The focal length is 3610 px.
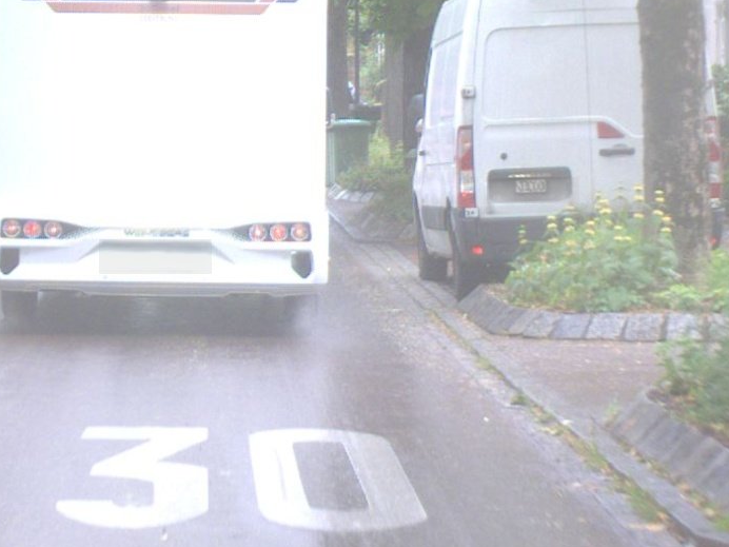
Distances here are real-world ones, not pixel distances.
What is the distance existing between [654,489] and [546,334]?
8.82 meters

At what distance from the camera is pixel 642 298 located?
2311 cm

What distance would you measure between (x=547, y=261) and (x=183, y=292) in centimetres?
364

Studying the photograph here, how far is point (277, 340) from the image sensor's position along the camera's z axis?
906 inches

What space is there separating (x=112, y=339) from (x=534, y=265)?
5.84m

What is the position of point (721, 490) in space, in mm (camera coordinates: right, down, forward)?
(1359, 821, 13854)

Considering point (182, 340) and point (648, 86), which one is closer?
point (182, 340)

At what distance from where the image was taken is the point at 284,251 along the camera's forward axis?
2294 centimetres

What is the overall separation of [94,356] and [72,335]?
0.82 feet

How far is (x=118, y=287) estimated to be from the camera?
75.3 ft

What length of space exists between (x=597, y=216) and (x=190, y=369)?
5.08m

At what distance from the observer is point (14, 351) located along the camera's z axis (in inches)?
867

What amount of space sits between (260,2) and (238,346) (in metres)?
2.18

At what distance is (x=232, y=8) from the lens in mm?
22925

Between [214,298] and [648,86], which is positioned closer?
[214,298]

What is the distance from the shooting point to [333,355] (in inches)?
857

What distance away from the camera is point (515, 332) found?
23670mm

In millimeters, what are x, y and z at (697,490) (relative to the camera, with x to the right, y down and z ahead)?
(1288, 832, 14062)

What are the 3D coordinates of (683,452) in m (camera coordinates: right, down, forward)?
(1.35, 0.75, 15.42)

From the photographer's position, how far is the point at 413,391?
62.5 ft

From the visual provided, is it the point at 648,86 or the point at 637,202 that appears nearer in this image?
the point at 637,202
